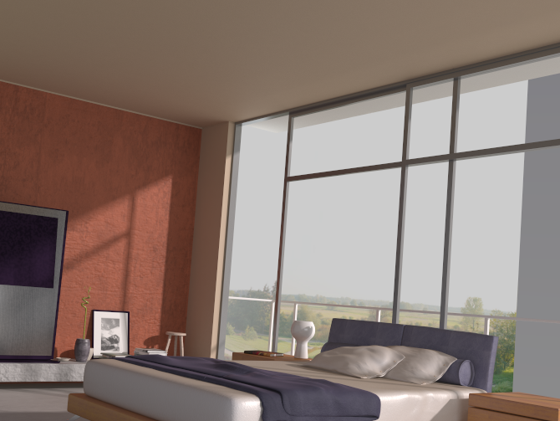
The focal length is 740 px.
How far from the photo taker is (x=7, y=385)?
7464 millimetres

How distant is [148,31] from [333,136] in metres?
20.3

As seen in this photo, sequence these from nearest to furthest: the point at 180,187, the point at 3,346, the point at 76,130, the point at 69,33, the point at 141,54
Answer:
the point at 69,33, the point at 141,54, the point at 3,346, the point at 76,130, the point at 180,187

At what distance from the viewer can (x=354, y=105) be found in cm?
785

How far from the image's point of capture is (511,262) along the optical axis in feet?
83.9

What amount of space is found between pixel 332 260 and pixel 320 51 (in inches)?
773

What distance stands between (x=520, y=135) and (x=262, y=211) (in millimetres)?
9315

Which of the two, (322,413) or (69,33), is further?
(69,33)

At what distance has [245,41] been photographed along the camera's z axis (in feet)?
20.1

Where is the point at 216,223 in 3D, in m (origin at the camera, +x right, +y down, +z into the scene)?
(-0.75, 0.15, 8.79)

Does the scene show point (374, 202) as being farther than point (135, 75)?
Yes

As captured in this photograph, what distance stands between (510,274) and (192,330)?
18.9m

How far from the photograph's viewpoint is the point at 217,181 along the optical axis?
29.2 feet

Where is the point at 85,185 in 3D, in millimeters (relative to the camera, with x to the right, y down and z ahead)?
(-2183, -281, 8282)

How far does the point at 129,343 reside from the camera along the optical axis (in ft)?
27.6

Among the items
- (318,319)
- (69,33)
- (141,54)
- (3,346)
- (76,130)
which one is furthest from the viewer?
(318,319)

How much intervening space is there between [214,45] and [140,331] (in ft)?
12.5

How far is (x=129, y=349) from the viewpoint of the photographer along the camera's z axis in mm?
8518

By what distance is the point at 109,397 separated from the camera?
4771 mm

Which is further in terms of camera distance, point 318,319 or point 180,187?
point 318,319

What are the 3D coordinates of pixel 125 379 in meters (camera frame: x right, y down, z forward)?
(-0.98, 1.07, 4.62)

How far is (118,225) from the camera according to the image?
335 inches

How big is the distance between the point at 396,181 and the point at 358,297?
424 cm
